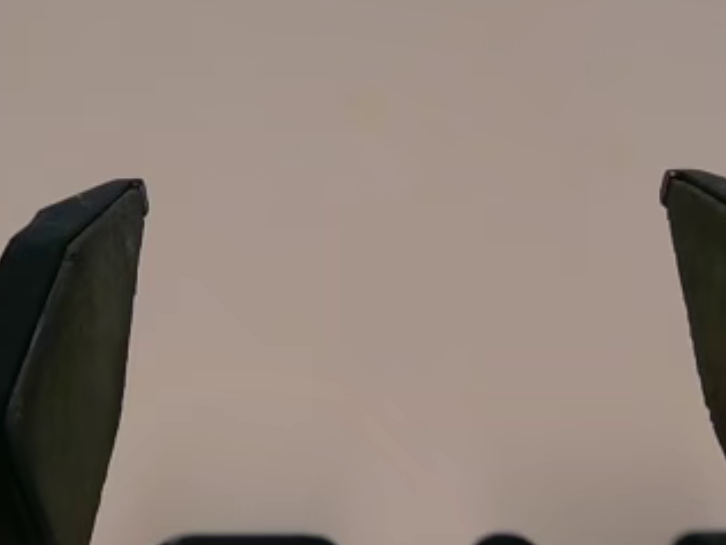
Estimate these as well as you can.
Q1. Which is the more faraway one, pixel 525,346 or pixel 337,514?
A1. pixel 525,346

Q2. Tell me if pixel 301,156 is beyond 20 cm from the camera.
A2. Yes

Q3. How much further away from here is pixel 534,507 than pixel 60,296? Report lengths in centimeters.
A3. 11.3

